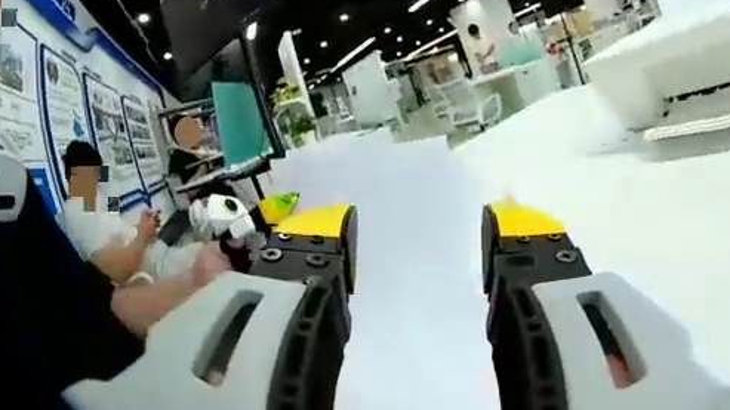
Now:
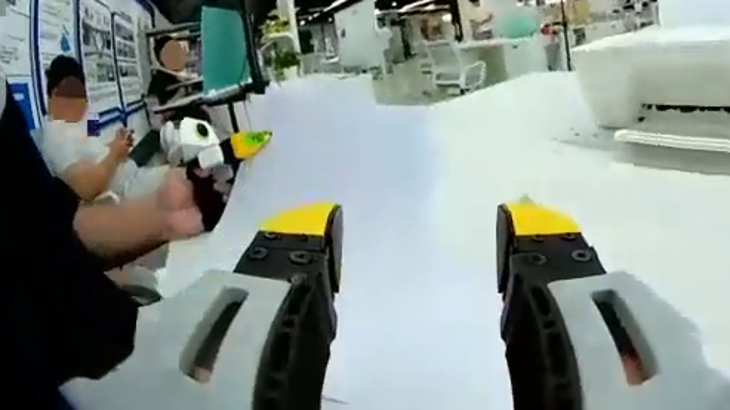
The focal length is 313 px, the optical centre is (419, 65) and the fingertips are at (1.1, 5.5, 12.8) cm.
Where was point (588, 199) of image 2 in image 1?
[627, 205]
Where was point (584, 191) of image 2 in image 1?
[622, 199]
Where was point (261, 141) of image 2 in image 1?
[289, 203]
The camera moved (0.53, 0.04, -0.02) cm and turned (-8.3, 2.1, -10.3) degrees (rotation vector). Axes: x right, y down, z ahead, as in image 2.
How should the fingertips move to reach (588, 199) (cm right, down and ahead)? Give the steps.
Match in image 1: (627, 205)
Lens distortion: too large to triangulate
Estimated depth ≈ 28.4 cm
Right of the camera ≈ 18.6 cm
Down from the camera ≈ 14.7 cm
Offset = (right, down, depth) - fingertips = (18.6, 14.7, 28.4) - (1.1, 5.5, 12.8) = (17.5, 9.2, 15.6) cm
Would closing now pinch that exact spot? no
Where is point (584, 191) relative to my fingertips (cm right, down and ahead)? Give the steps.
Match in image 1: (622, 199)
Lens distortion: too large to triangulate
Estimated depth ≈ 30.2 cm
Right of the camera ≈ 19.0 cm
Down from the camera ≈ 14.5 cm
Offset = (right, down, depth) - fingertips = (19.0, 14.5, 30.2) - (1.1, 5.5, 12.8) = (17.9, 9.0, 17.4) cm
Would closing now pinch that exact spot? no
